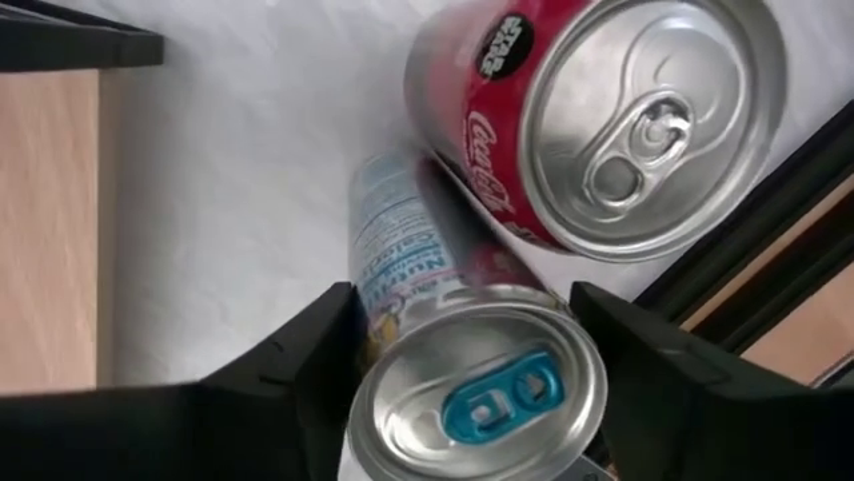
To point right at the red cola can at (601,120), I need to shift 2.1 cm to the right and 4.9 cm up.
